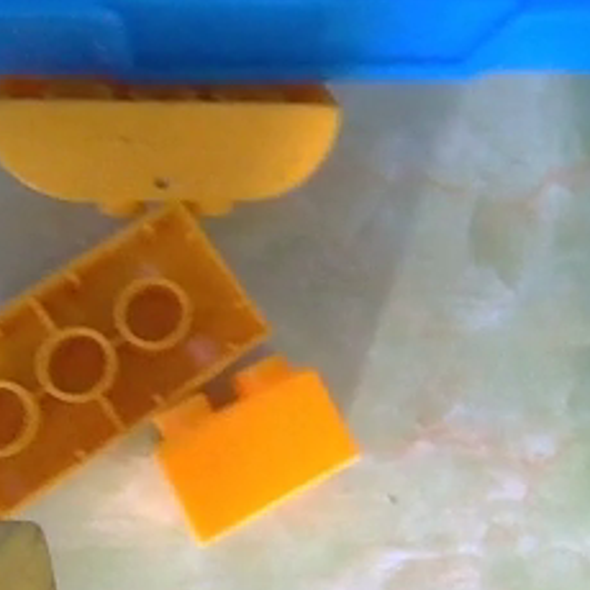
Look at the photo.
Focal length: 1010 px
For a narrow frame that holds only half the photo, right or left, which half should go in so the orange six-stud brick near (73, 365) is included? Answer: left
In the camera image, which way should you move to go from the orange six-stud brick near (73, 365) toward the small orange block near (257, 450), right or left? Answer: right
